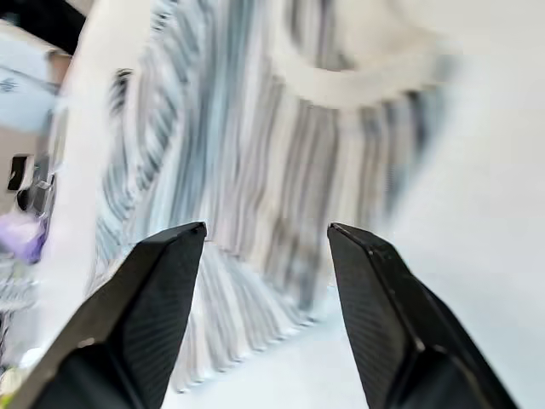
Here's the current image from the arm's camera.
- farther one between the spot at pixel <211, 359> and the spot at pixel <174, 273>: spot at pixel <211, 359>
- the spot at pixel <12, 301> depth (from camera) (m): 0.53
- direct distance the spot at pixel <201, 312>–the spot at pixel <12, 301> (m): 0.61
